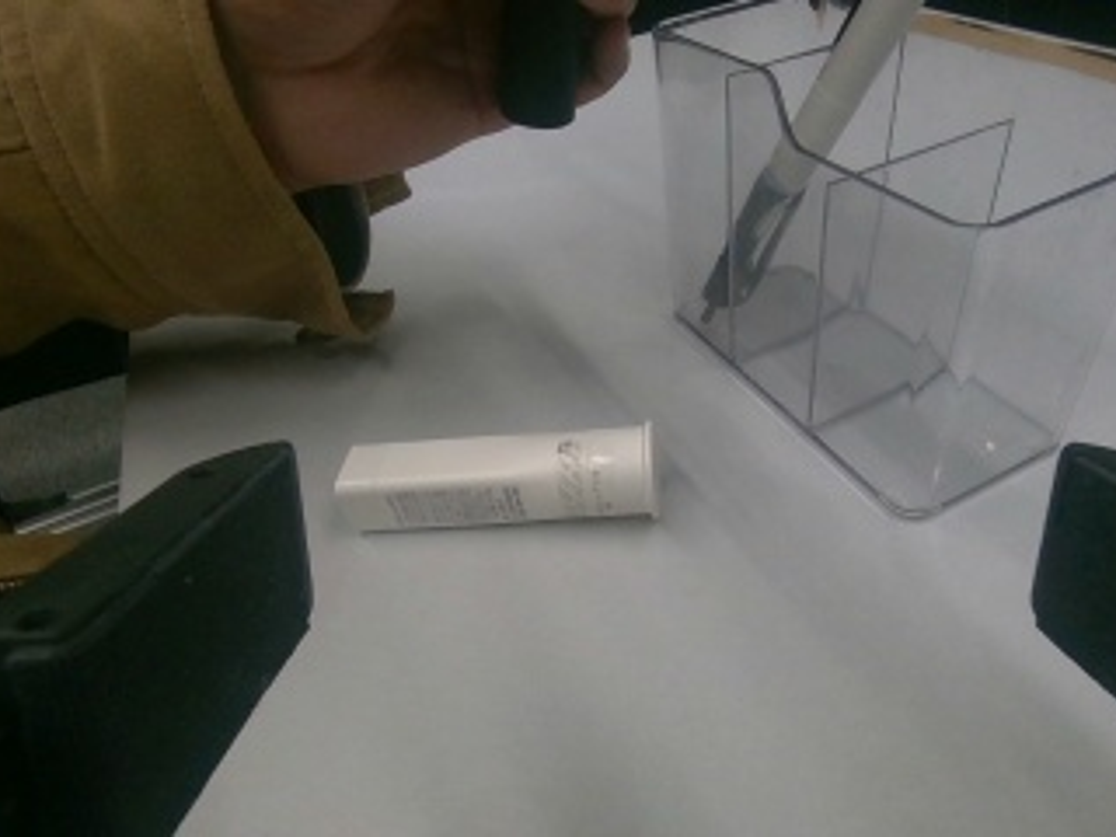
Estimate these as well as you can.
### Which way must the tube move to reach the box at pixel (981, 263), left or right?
right

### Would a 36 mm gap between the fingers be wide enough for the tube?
Yes

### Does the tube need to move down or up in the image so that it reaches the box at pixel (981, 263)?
up

